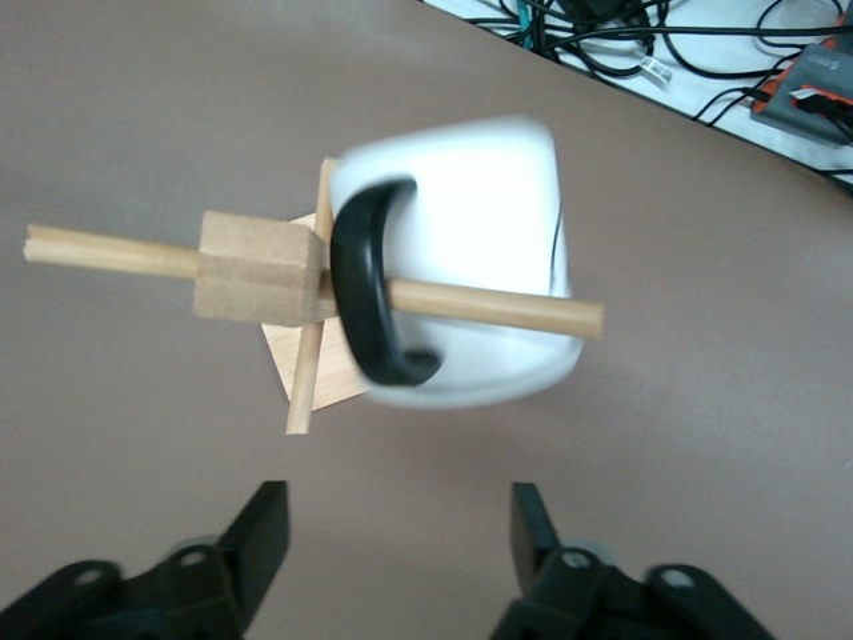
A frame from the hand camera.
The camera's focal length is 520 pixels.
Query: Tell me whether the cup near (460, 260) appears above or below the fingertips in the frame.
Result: In the frame, the cup near (460, 260) is above the fingertips.
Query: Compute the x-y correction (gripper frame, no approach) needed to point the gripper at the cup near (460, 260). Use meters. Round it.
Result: It's 0.02 meters to the right and 0.08 meters up in the gripper's frame.
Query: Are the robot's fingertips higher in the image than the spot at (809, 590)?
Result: Yes.
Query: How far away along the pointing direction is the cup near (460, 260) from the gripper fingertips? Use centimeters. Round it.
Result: Approximately 1 centimeter.
